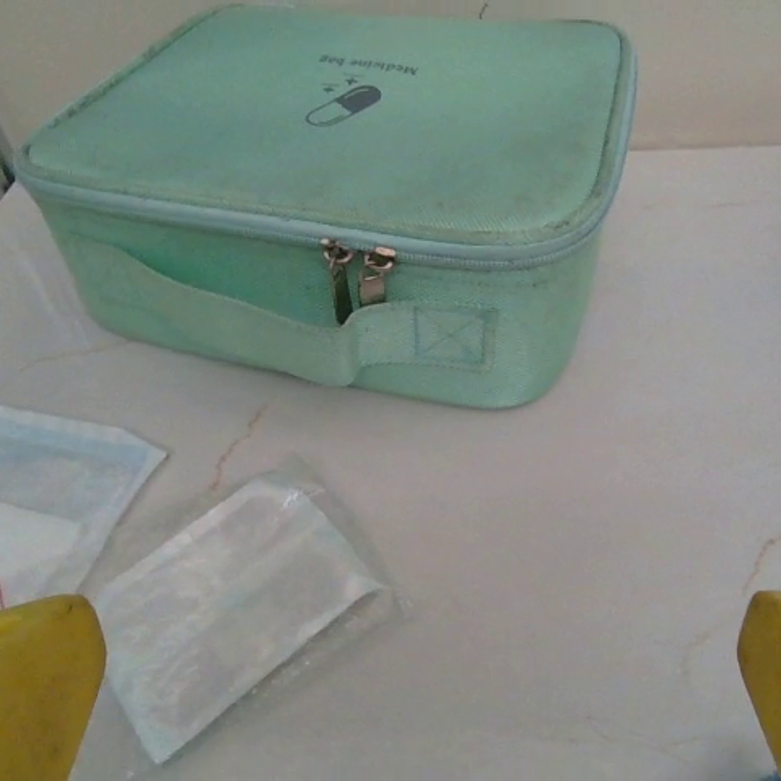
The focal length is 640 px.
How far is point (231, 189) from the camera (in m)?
0.246
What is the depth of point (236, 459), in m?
0.267
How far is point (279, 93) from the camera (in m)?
0.305
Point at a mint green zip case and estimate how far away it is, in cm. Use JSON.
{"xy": [342, 179], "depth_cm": 24.8}
